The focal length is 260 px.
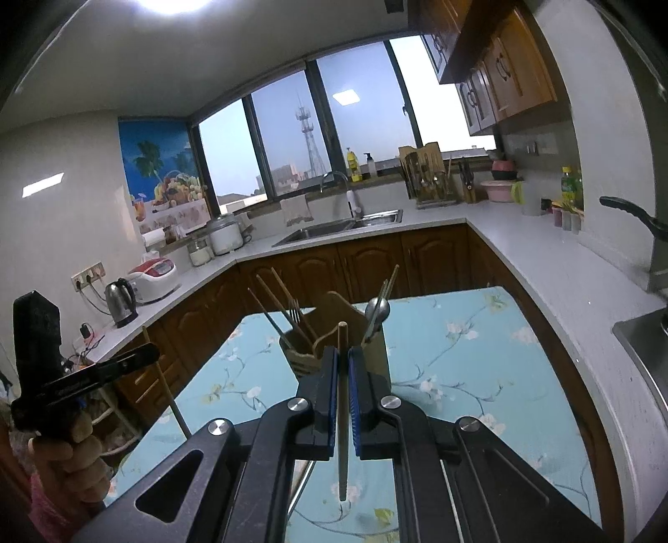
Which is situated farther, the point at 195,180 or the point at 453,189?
the point at 195,180

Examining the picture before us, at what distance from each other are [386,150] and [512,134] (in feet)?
3.175

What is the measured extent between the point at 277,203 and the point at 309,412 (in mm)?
2129

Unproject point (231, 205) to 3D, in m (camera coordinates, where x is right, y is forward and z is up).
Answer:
(-1.041, 2.255, 0.789)

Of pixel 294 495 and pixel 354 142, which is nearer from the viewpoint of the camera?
pixel 294 495

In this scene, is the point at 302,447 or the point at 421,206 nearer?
the point at 302,447

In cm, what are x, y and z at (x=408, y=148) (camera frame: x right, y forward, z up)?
(45.4, 146.8, 90.7)

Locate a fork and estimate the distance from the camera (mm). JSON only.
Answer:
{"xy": [295, 313], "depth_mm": 422}

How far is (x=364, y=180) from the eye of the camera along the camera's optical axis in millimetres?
1730

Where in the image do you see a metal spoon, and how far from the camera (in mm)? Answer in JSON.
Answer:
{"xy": [383, 310], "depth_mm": 317}

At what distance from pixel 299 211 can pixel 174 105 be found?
5.298 ft

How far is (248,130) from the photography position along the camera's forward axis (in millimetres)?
1916

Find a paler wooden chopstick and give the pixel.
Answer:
[342,418]

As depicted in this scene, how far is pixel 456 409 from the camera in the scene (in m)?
0.326

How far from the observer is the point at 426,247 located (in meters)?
1.272

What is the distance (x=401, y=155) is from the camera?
149.6 cm

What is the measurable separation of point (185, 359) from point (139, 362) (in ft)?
3.920

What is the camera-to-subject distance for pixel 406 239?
1.287 metres

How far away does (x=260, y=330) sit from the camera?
716mm

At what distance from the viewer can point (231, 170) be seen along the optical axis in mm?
2111
